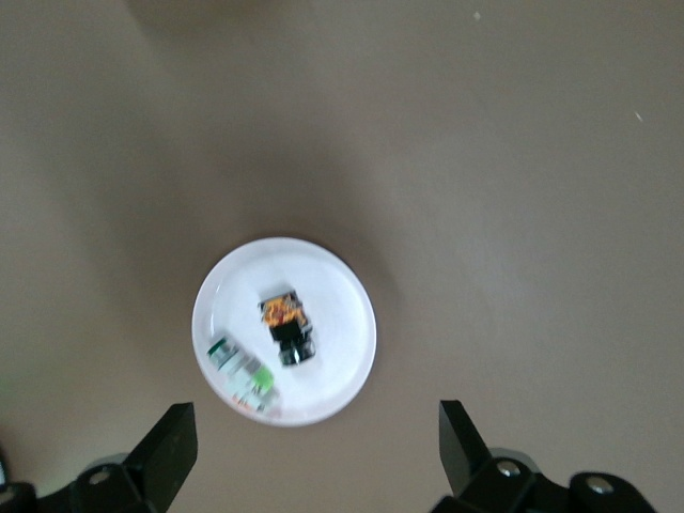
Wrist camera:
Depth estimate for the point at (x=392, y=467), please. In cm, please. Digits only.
41.3
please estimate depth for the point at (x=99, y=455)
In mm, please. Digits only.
457
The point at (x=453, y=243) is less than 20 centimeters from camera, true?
No.
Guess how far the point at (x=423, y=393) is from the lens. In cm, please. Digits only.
40.3
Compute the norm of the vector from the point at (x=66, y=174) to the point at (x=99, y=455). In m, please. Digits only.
0.310
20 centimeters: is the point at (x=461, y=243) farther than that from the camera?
Yes.
